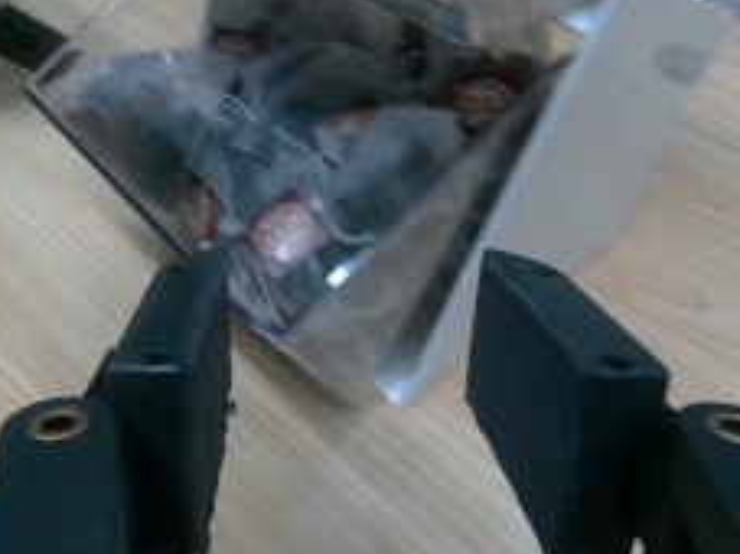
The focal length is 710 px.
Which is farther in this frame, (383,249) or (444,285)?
(444,285)

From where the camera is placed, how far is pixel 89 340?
24.3cm

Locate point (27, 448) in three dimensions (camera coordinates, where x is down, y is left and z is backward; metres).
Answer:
(0.016, 0.032, -0.062)

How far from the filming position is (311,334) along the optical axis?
0.611 feet

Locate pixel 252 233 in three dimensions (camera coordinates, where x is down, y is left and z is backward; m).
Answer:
(-0.012, 0.032, -0.189)

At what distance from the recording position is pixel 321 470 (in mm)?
222

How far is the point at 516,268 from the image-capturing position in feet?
0.32

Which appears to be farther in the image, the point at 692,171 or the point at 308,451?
the point at 692,171

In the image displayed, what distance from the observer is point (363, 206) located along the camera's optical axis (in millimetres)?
182

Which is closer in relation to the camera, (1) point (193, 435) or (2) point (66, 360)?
(1) point (193, 435)

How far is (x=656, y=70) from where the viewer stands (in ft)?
0.70

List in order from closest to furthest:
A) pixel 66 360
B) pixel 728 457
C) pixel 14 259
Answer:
pixel 728 457, pixel 66 360, pixel 14 259

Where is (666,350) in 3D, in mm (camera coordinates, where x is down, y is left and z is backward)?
(27, -108, -276)

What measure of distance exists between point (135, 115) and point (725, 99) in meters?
0.33

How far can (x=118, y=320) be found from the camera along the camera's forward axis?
25.0 cm

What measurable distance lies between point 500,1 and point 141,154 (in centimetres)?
11.2

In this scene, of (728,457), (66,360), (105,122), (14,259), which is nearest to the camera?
(728,457)

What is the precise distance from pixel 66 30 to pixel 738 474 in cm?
40.2

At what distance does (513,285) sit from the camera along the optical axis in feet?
0.31

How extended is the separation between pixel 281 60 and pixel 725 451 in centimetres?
17.4

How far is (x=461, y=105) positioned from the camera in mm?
186

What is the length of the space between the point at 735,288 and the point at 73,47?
268mm

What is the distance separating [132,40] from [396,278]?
118mm
